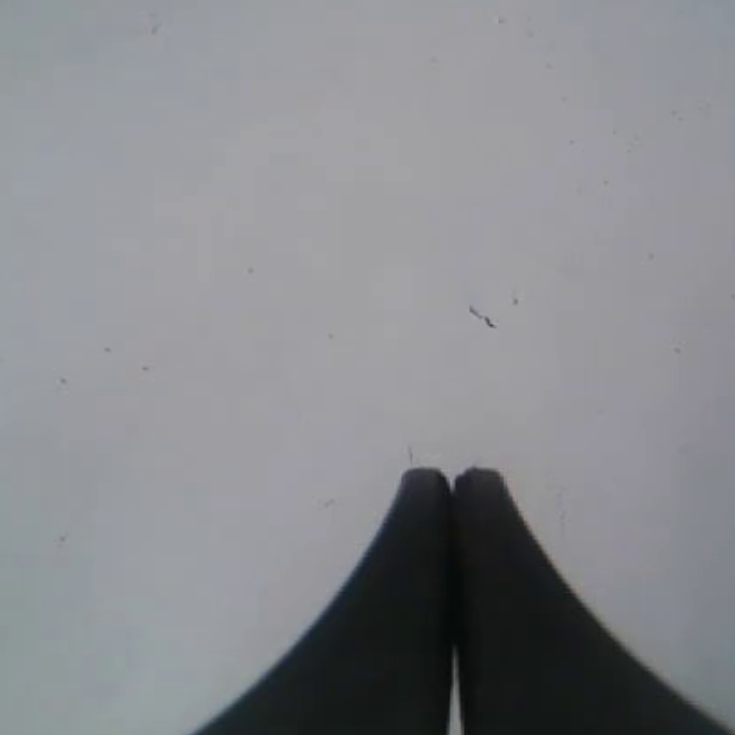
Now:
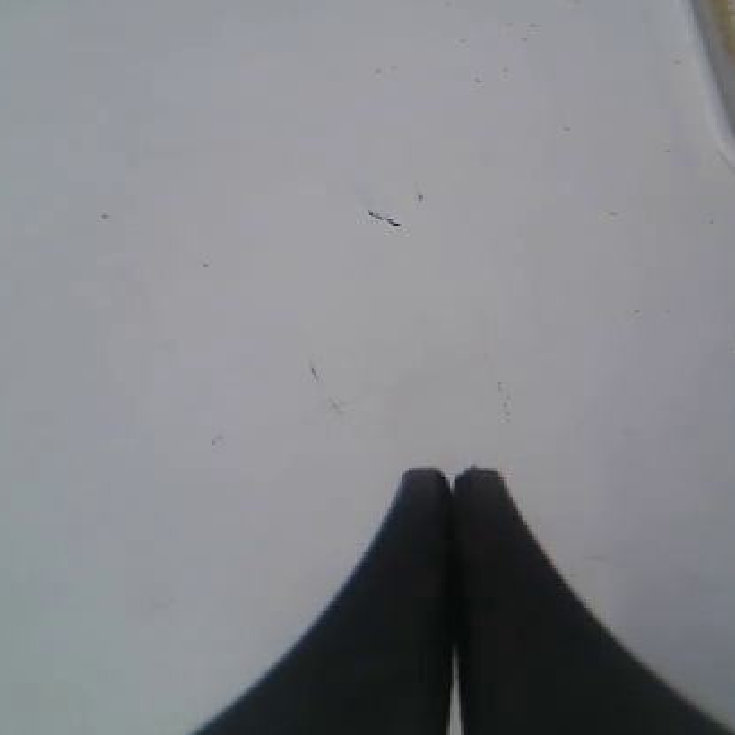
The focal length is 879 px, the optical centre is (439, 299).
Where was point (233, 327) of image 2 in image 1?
[348, 400]
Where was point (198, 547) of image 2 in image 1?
[307, 596]
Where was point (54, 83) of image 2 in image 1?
[208, 118]
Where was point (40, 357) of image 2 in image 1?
[190, 399]
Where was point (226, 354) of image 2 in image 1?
[340, 425]
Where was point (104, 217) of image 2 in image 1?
[247, 271]
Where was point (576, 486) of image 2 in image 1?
[608, 603]
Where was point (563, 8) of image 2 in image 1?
[666, 122]
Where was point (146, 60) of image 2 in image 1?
[289, 108]
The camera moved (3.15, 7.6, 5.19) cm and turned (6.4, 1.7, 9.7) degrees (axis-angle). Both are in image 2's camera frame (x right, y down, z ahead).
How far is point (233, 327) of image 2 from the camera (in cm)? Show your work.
Same point in image 1: (348, 400)
Lens distortion: small
Corrected for the turn = (348, 400) rotated by (-6.4, -1.7, -9.7) degrees = (347, 518)
Shift in y = 518 - 327 = 191 px
Pixels from centre = 518 - 299 = 219 px
Depth = (focal length · move down - pixels from centre · move ahead) / shift = (879 · 7.6 - 219 · 5.19) / 191 = (6680.4 - 1136.61) / 191 = 5543.79 / 191 = 29.0 cm
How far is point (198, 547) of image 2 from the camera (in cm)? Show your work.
Same point in image 1: (307, 596)
Lens distortion: small
Corrected for the turn = (307, 596) rotated by (-6.4, -1.7, -9.7) degrees = (337, 733)
Shift in y = 733 - 547 = 186 px
Pixels from centre = 733 - 299 = 434 px
Depth = (focal length · move down - pixels from centre · move ahead) / shift = (879 · 7.6 - 434 · 5.19) / 186 = (6680.4 - 2252.46) / 186 = 4427.94 / 186 = 23.8 cm
